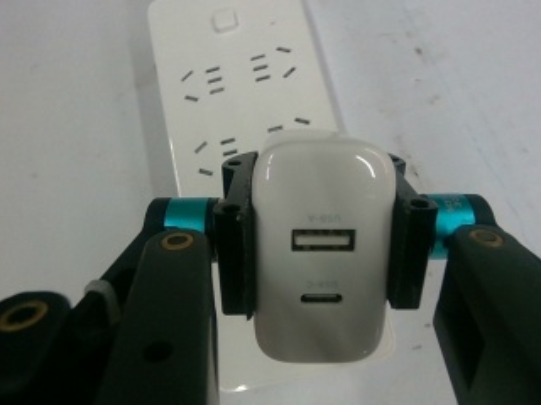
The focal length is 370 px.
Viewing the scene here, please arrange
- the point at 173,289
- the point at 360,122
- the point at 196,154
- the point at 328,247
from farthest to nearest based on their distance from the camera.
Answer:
the point at 360,122
the point at 196,154
the point at 328,247
the point at 173,289

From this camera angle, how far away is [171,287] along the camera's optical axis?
0.064 m

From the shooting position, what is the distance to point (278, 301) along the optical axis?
9.6cm

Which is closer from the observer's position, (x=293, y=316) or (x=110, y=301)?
(x=110, y=301)

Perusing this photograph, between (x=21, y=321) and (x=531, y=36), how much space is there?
26.9 cm

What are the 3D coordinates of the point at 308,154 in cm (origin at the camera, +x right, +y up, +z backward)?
(0.9, 1.2, -8.8)

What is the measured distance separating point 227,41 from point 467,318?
0.597 feet

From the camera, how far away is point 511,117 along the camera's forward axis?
201mm

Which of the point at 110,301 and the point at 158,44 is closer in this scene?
the point at 110,301

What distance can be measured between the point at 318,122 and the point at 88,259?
155 millimetres

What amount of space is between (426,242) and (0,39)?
1.010 ft

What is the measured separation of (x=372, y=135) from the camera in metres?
0.210

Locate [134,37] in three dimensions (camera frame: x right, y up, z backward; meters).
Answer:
(-0.090, 0.109, -0.243)

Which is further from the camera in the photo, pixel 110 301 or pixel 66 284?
pixel 66 284

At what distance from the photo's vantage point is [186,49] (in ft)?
0.665

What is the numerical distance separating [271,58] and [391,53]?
7.7cm

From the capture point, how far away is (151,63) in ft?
0.782

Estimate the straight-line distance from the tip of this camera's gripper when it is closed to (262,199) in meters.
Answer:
0.027

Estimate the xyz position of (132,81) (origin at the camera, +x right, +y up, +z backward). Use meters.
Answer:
(-0.088, 0.078, -0.237)

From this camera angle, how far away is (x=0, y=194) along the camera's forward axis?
23.5 centimetres

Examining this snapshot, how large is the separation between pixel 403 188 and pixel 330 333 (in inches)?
1.69

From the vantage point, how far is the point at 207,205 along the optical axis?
95 millimetres

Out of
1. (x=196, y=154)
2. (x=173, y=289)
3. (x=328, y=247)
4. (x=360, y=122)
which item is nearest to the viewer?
(x=173, y=289)

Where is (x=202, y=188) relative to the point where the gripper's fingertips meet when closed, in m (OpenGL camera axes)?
(-0.046, 0.014, -0.075)

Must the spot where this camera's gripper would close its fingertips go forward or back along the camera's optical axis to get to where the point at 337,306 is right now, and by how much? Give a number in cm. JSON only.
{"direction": "back", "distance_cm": 1.7}

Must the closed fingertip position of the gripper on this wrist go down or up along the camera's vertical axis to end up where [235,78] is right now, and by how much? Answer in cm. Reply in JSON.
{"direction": "up", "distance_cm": 7.2}

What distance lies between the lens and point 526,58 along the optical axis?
0.206 meters
